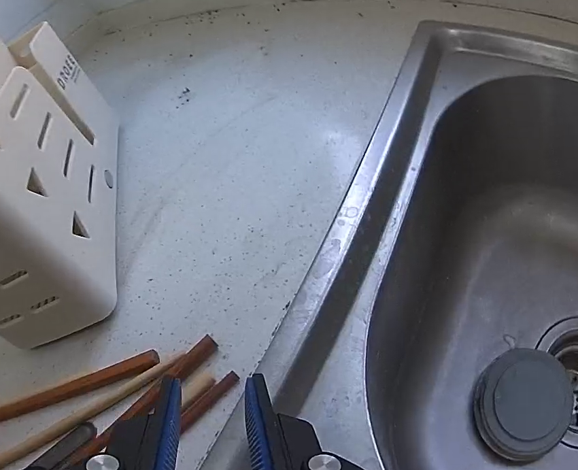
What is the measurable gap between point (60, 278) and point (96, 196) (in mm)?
75

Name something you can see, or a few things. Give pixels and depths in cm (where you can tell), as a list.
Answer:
- grey stopper [523,411]: 24.8 cm
- steel sink [574,277]

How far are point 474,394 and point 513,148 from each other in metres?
0.191

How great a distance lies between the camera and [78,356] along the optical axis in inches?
7.87

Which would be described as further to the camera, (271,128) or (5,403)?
(271,128)

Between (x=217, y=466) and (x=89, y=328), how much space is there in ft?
0.376

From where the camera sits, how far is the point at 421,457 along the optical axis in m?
0.253

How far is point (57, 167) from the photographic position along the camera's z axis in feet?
0.649

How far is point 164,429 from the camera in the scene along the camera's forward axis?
0.280 ft

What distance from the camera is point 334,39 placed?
1.082 ft

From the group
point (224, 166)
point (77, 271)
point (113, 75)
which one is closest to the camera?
point (77, 271)

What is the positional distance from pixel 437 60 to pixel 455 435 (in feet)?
0.893

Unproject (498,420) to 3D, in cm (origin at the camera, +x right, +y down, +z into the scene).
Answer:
(15.5, 12.3, 25.1)

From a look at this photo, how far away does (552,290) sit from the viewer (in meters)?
0.317

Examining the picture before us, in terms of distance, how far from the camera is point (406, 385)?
0.267 m

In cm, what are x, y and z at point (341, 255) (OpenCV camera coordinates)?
(2.4, 0.9, 19.1)

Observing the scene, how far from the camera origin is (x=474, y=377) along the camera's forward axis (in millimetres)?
292
